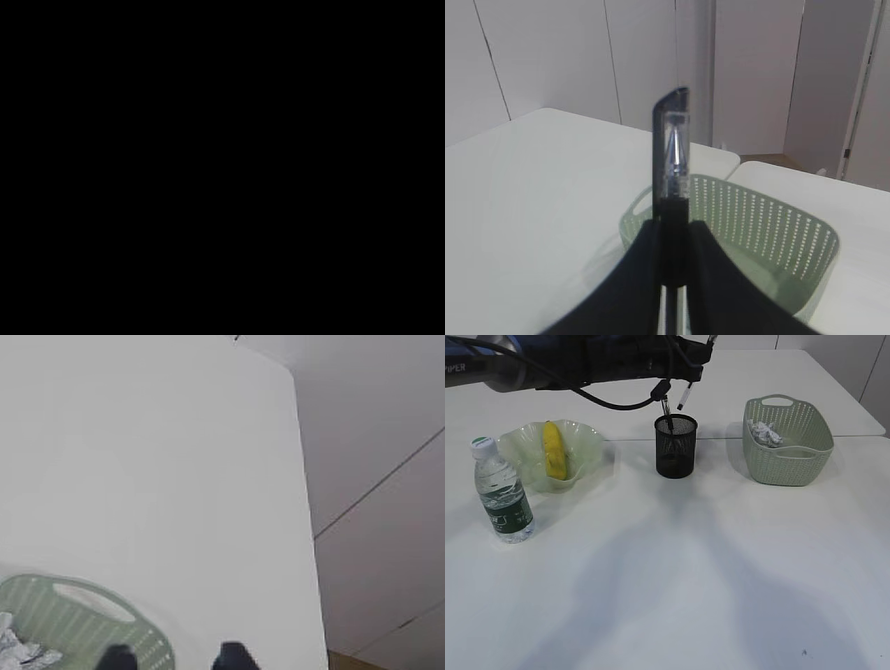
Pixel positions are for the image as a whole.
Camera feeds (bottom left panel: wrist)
Weighing the point at (278, 465) against the point at (386, 430) for camera distance, the nearer is the point at (278, 465).
The distance from the point at (404, 535) to the point at (307, 620) is 69 cm.
The distance from the camera to the point at (39, 352) is 73 cm.
In terms of distance to the camera, between the point at (33, 455) and the point at (324, 403) the larger belongs to the point at (324, 403).
Of the point at (307, 620) and the point at (404, 535), the shallower in depth is the point at (307, 620).
